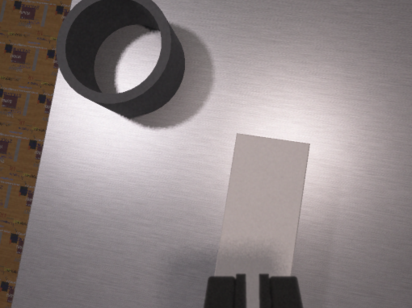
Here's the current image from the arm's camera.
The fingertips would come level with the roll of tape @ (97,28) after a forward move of 26 cm.
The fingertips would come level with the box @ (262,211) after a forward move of 16 cm.
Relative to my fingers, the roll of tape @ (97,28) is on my left.
